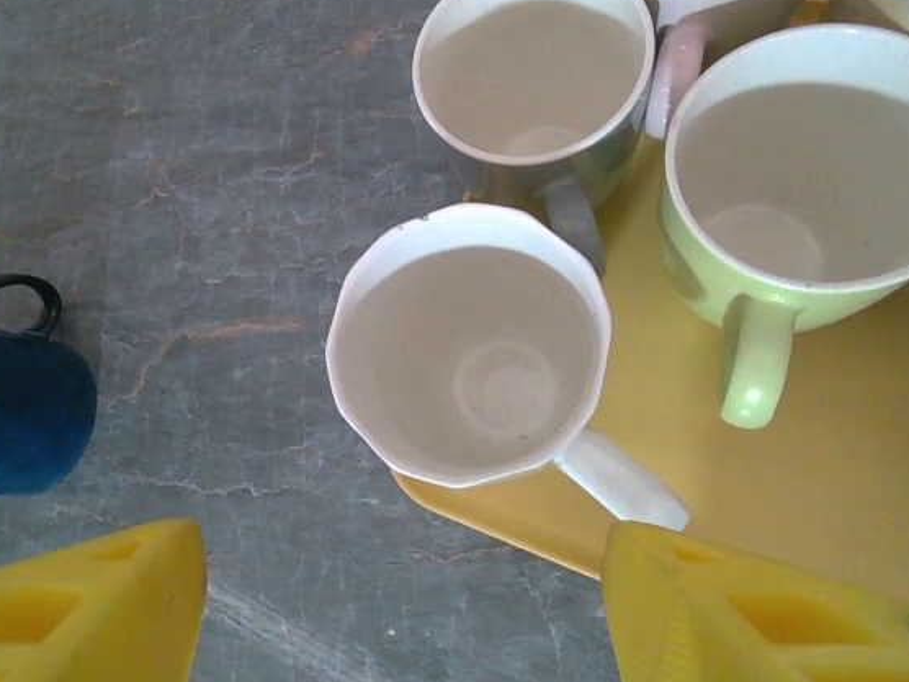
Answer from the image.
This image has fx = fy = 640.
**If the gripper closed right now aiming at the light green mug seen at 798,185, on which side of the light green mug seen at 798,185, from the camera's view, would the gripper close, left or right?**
left

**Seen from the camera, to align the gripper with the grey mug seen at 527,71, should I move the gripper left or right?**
right

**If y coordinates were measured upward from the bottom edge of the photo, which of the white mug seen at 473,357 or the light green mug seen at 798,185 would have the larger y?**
the light green mug

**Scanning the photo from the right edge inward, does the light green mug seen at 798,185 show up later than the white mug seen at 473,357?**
no

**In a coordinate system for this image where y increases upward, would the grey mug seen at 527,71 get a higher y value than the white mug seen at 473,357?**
yes

